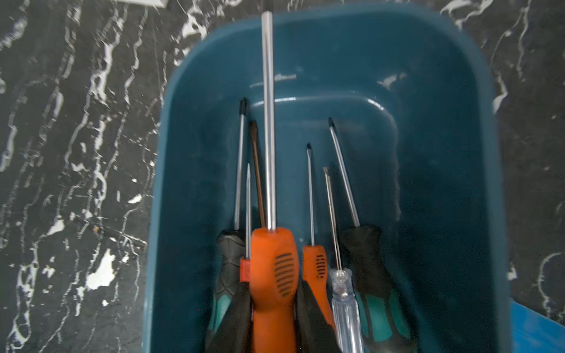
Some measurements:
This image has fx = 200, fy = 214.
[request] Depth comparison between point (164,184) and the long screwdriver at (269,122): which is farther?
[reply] Point (164,184).
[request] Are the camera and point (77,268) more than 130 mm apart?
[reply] Yep.
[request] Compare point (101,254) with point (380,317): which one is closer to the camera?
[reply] Point (380,317).
